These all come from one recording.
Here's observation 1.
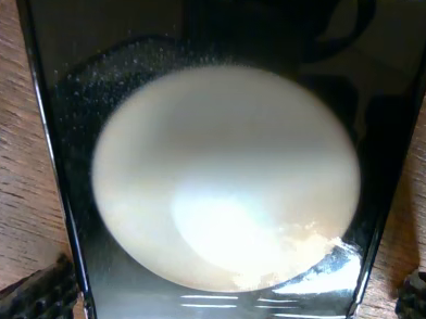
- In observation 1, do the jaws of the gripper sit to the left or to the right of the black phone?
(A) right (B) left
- B
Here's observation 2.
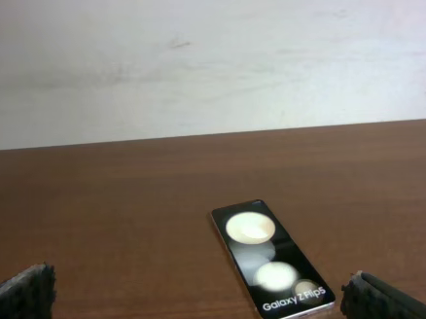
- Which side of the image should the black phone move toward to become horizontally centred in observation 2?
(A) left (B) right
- A
